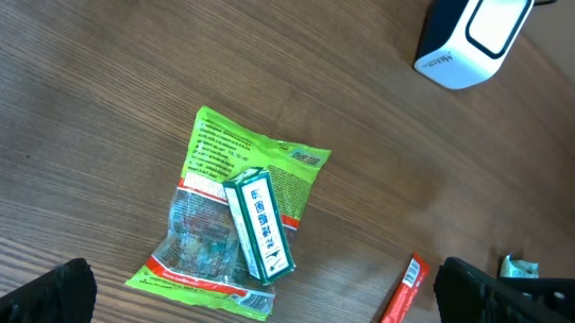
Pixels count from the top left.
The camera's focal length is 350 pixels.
- the green snack bag at [195, 272] distance from fingertips: 204 mm
- the white barcode scanner fingertip range: 411 mm
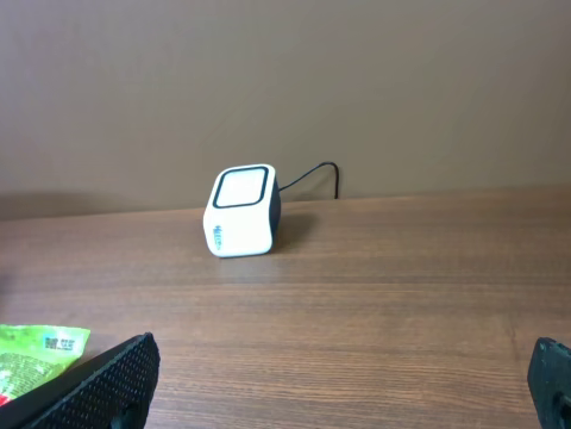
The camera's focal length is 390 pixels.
- the green snack bag at [31, 352] distance from fingertips: 412 mm
- the white barcode scanner fingertip range: 422 mm
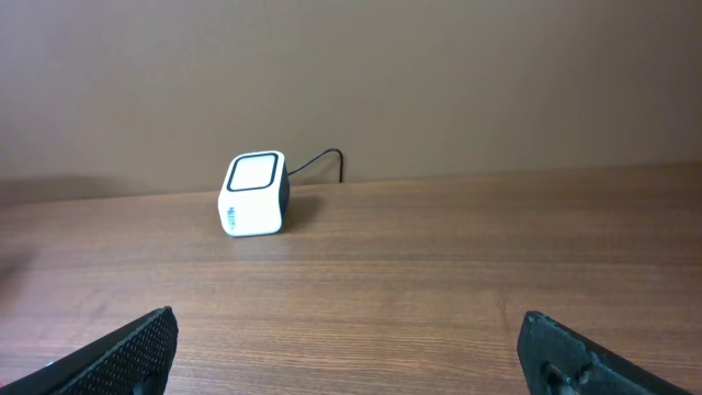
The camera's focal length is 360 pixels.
- the white barcode scanner distance from fingertips: 422 mm
